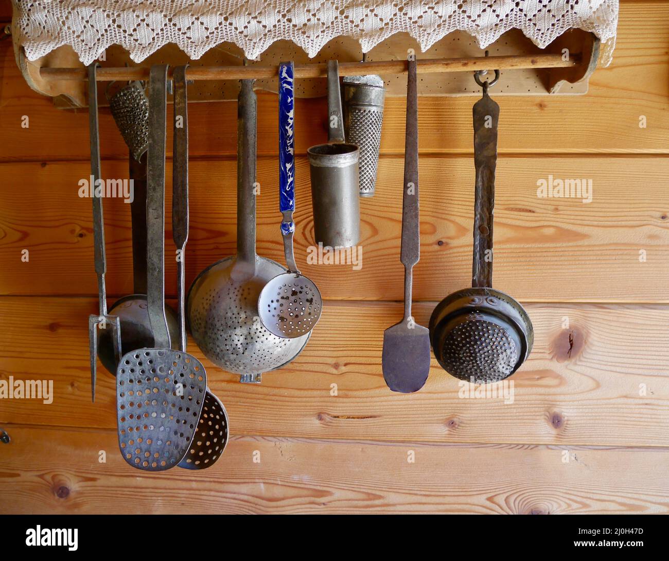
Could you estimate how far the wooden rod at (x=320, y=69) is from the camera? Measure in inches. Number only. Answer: 29.6
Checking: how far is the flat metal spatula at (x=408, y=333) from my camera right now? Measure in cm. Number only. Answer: 79.3
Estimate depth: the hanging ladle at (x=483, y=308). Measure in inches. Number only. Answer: 31.2
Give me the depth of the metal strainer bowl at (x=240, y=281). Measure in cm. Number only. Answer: 81.1
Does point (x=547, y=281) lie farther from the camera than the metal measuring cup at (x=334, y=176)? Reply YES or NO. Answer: YES
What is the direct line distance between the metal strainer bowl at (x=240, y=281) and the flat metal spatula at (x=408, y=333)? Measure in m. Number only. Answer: 0.206
